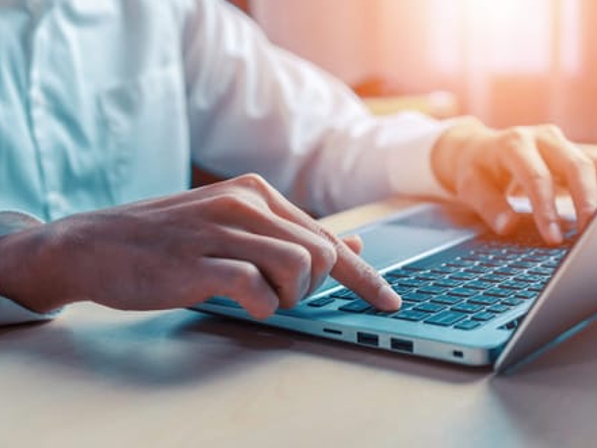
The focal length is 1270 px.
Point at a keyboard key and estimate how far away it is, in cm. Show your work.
Position in the image: (446, 318)
Edge pixels: (425, 321), (466, 316)
Apparent size = √((466 - 425)² + (321 - 316)²) = 41 px
Actual size ≈ 2.0 cm
Distance from the camera = focal length × actual size / apparent size = 1270 × 2.0 / 41 = 62.0 cm
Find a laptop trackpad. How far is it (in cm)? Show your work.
Position in the image: (406, 241)
Edge pixels: (318, 288), (471, 228)
Apparent size = √((471 - 318)² + (288 - 228)²) = 164 px
Actual size ≈ 10.8 cm
Distance from the camera = focal length × actual size / apparent size = 1270 × 10.8 / 164 = 83.6 cm
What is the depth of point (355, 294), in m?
0.677
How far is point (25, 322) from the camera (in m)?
0.706
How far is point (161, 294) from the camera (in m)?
0.657
